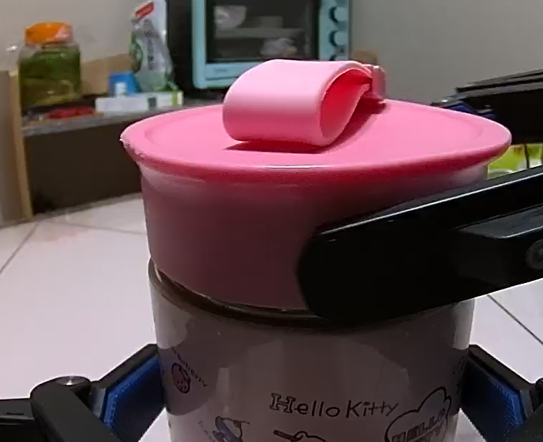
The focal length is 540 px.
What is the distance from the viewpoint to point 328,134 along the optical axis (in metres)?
0.10

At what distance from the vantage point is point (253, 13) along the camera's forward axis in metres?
1.20

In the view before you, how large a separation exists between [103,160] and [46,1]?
41.9 centimetres

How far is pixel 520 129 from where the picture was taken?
0.17m

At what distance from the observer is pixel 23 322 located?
1.083 ft

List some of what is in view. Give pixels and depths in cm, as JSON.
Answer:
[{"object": "Hello Kitty bottle", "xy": [310, 394], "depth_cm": 10.0}, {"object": "folded pink strap", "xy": [303, 104], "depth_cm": 9.7}, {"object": "teal toaster oven", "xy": [267, 25], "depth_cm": 123.4}]

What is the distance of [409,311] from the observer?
0.10 meters

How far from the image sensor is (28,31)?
1049 millimetres

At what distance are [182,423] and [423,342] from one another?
0.06m

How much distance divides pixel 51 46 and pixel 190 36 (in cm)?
30.7

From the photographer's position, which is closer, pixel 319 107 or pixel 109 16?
pixel 319 107

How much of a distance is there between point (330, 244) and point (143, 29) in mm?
1177

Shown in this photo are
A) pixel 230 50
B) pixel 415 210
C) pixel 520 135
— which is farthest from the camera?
pixel 230 50

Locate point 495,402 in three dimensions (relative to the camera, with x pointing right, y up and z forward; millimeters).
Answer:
(48, -39, 105)

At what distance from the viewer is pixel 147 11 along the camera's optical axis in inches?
44.46

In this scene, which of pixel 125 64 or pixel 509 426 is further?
pixel 125 64

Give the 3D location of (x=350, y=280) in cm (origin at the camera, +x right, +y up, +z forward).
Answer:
(1.4, -1.0, 9.2)

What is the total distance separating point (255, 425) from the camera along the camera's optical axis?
0.343 feet
